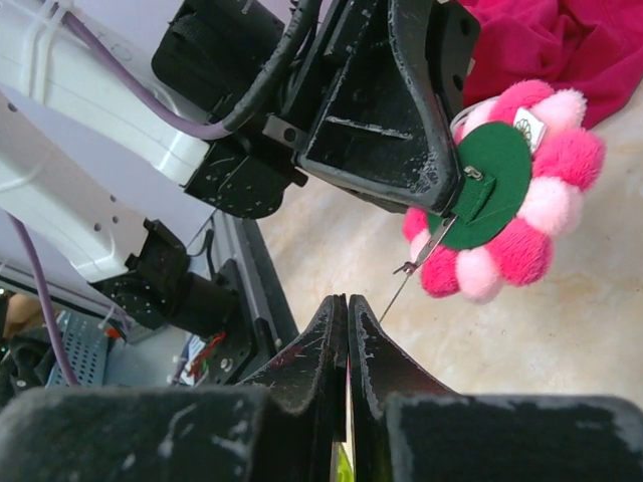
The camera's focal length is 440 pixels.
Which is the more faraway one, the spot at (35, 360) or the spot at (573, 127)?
the spot at (35, 360)
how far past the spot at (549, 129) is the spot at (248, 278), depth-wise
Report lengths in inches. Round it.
17 in
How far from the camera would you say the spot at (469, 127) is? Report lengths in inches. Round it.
6 in
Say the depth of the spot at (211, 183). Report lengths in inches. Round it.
12 in
